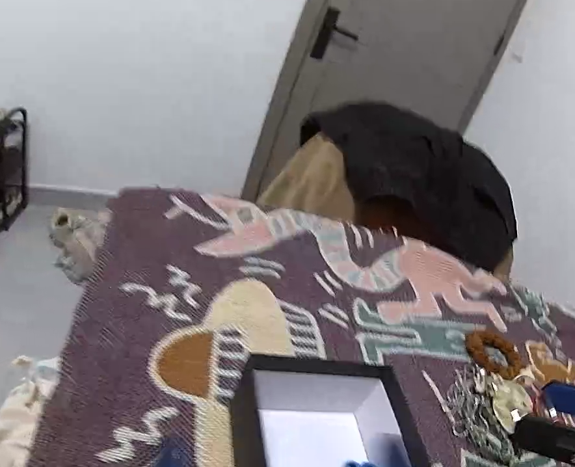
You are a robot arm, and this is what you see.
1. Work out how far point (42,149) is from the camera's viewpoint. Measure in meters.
approx. 1.545 meters
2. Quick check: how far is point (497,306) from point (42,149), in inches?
approx. 70.9 inches
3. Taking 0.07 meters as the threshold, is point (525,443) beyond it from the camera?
yes
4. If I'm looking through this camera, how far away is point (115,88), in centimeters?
approx. 148.8 centimeters
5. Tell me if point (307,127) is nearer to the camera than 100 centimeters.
yes
